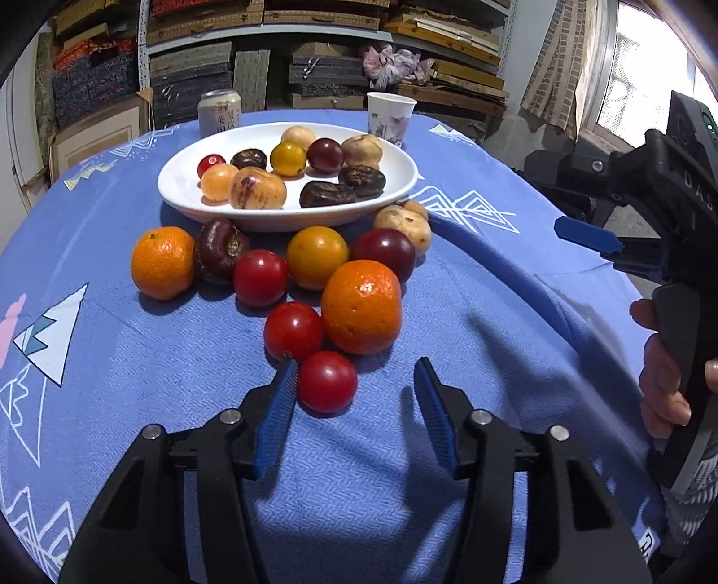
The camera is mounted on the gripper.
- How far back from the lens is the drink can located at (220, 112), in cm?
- About 27.9 cm.
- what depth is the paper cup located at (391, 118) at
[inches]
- About 12.8 in.
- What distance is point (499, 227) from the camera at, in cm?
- About 25.7 cm.
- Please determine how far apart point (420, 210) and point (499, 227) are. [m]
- About 0.107 m.
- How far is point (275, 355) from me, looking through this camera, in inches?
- About 4.9 in.
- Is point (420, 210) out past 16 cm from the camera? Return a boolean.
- True
